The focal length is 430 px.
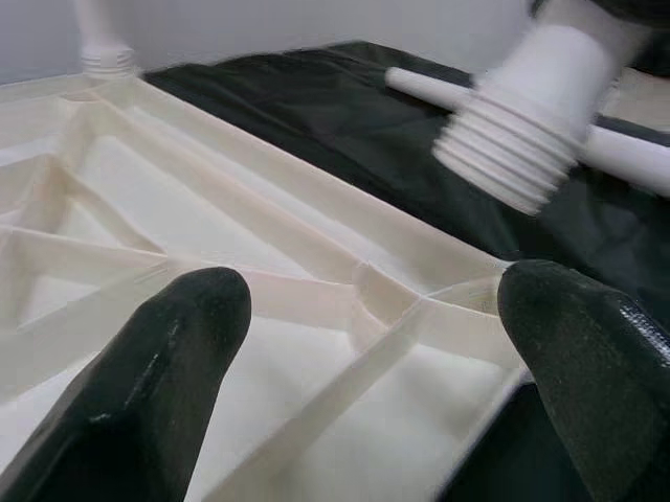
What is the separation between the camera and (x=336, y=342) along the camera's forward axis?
19.5 cm

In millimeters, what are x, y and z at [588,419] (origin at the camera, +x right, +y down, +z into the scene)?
(42, 29, 71)

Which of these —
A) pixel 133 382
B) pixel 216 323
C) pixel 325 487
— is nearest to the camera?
pixel 133 382

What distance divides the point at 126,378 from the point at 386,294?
15.3 cm

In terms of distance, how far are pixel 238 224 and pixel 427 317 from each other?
128 millimetres

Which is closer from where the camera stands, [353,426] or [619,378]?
[619,378]

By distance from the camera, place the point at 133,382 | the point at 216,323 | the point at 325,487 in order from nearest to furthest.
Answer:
the point at 133,382 → the point at 216,323 → the point at 325,487

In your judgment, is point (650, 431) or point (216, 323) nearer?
point (650, 431)

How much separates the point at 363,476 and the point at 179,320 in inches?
4.32

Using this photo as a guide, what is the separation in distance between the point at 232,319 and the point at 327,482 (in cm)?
8.6

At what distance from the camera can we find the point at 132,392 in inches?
2.21

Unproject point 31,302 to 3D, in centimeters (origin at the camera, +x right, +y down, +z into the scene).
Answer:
(-14.3, 2.5, 19.6)

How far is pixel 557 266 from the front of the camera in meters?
0.090

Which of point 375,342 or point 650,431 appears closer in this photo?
point 650,431

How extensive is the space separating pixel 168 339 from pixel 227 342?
0.092ft

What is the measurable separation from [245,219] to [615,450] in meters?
0.225

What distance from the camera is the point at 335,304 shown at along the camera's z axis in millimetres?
203

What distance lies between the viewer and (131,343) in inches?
2.51

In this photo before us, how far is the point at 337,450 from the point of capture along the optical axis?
0.513 feet

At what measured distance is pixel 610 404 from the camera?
0.066 metres

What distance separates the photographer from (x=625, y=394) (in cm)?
6.3

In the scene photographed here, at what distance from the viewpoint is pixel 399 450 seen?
15.5cm

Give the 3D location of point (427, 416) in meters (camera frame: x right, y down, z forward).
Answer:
(0.034, 0.066, 0.166)
